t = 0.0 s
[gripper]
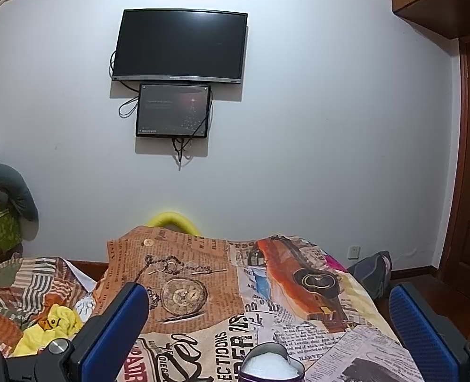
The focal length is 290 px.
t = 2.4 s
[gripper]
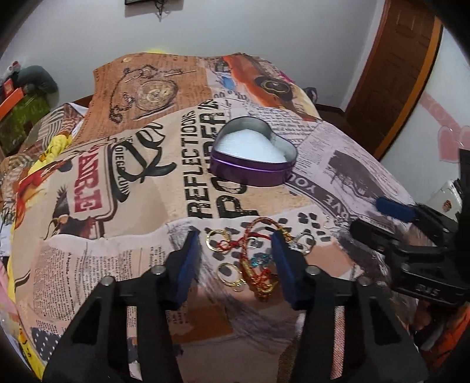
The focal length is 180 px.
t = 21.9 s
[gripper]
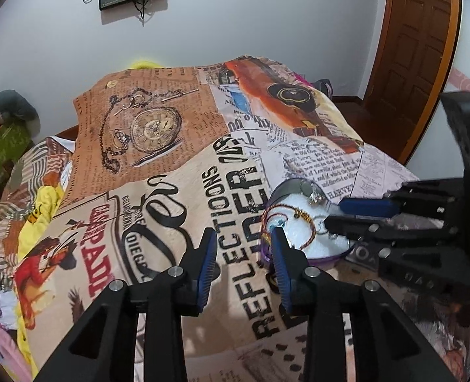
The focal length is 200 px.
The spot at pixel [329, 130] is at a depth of 0.51 m.
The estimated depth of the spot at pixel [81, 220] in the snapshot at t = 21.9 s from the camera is 0.26 m.
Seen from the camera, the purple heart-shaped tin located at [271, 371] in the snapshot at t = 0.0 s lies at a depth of 0.39 m.
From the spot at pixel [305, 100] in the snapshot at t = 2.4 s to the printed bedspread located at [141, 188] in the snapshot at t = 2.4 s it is 0.67 m.
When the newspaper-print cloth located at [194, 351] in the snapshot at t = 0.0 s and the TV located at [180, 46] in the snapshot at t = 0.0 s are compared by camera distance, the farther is the TV.
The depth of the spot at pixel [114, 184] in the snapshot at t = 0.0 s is 1.58 m.
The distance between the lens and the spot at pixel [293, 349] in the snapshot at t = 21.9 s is 0.12 m.
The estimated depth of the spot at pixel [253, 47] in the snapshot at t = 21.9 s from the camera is 1.15 m.
